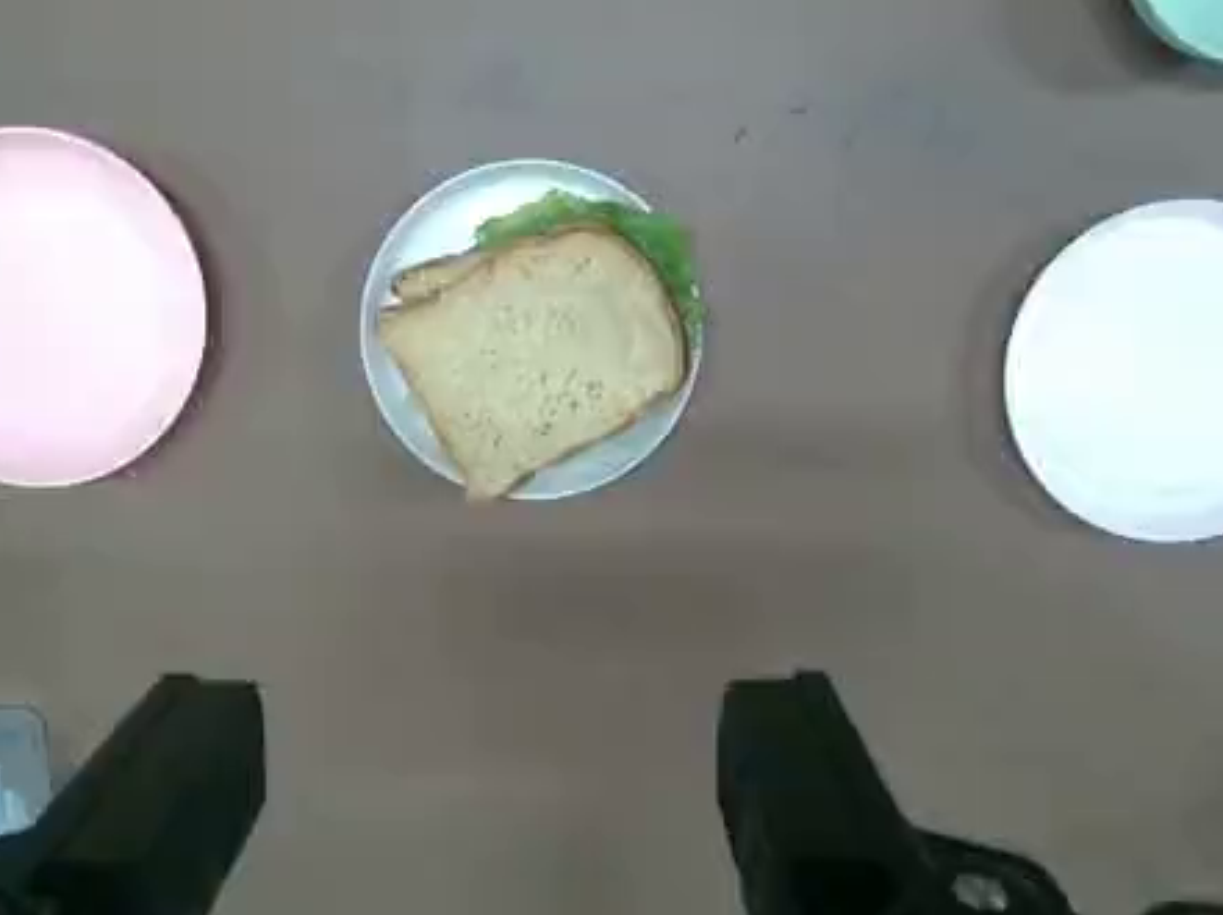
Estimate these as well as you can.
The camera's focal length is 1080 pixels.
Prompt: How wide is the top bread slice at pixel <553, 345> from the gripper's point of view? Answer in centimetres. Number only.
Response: 13.6

